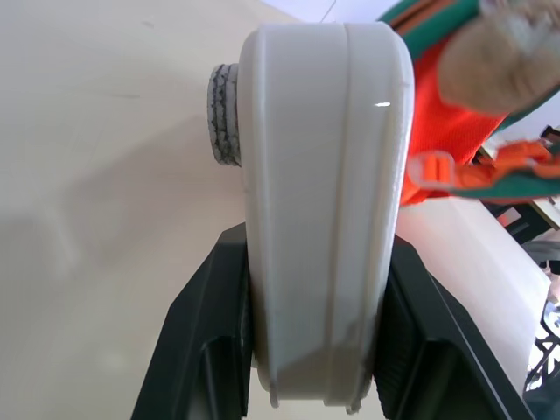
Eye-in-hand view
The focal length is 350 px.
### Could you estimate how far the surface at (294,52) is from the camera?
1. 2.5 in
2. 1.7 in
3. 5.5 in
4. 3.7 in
1. 2.5 in

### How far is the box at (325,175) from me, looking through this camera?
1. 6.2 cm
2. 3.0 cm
1. 6.2 cm

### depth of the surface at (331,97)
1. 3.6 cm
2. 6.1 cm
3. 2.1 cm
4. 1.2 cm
2. 6.1 cm

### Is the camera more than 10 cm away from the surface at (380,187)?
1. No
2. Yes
1. No

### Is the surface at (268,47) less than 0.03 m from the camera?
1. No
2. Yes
1. No

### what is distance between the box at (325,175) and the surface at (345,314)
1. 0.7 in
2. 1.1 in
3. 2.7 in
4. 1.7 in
2. 1.1 in

